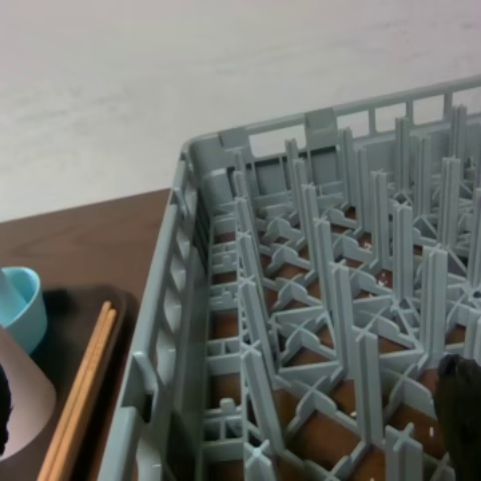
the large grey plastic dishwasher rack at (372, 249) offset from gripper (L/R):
Right by 13.7 cm.
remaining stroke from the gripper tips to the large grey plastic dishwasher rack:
26.9 cm.
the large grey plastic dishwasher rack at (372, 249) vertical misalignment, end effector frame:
Down by 9.4 cm.
